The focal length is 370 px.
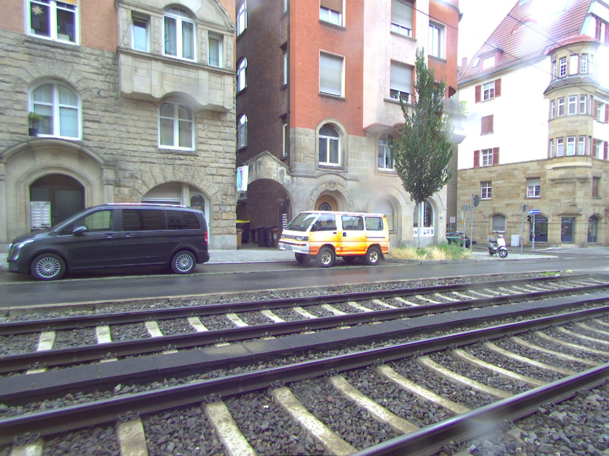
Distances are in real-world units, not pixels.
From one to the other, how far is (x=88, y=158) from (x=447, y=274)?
12.7 m

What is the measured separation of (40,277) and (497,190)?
38.4 m

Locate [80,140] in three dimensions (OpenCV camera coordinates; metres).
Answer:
(-7.95, -2.99, 13.28)

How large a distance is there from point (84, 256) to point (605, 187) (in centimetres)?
4233

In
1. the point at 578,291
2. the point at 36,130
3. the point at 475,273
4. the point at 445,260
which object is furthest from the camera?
the point at 445,260

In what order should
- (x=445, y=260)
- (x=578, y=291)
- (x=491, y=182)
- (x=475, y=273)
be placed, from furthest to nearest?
(x=491, y=182) > (x=445, y=260) > (x=475, y=273) > (x=578, y=291)

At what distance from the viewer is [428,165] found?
1634 centimetres

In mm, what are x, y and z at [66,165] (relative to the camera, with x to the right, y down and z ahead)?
(-8368, -2108, 13154)

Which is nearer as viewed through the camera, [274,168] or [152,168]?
[152,168]

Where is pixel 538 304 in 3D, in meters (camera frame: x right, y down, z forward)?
(4.61, 1.44, 7.37)

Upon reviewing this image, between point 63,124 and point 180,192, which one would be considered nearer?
point 63,124

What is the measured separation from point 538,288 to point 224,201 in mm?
11791

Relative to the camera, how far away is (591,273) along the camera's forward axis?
43.4 feet

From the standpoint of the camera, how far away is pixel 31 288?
25.2 feet

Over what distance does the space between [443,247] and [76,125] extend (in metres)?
15.6

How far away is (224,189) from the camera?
52.9ft

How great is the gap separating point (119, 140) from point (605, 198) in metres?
40.7

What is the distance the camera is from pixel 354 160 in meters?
19.7

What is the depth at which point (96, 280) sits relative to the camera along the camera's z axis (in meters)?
9.06

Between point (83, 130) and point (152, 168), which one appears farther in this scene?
point (152, 168)

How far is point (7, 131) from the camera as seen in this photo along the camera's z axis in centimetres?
1228

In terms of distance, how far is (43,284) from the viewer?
29.4ft

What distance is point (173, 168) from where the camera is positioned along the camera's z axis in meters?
14.9
